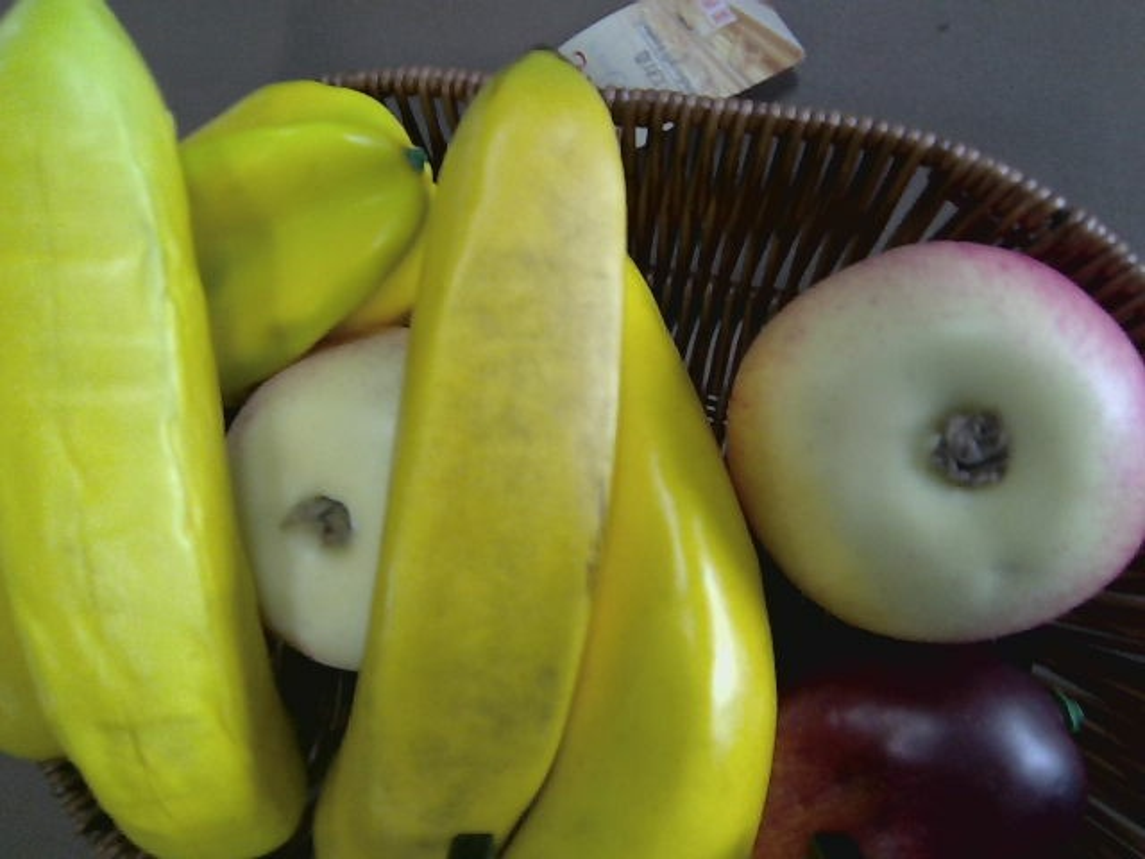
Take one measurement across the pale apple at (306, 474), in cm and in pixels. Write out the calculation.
Actual size ≈ 6.2 cm
Endpoints: (285, 640), (322, 349)
Size in the image = √((322 − 285)² + (640 − 349)²) = 293 px
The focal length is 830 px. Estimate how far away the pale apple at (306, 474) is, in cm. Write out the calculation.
Distance from the camera = focal length × actual size ÷ size in the image = 830 × 6.2 ÷ 293 = 17.6 cm
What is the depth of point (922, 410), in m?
0.145
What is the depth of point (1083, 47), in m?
0.216
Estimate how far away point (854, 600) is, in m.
0.155
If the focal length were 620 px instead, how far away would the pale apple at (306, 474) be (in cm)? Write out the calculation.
Distance from the camera = focal length × actual size ÷ size in the image = 620 × 6.2 ÷ 293 = 13.1 cm
